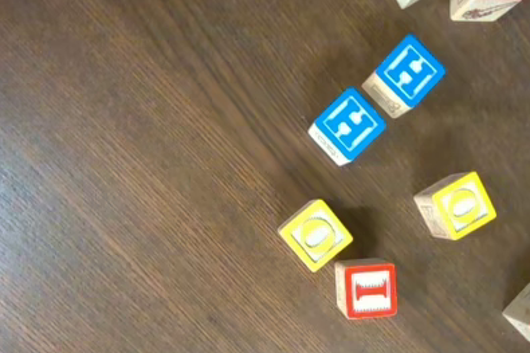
The breadth of the pale block seen at (x=365, y=277) is about 3.4cm.
Seen from the camera, the pale block seen at (x=365, y=277) lies at a depth of 24.9cm.
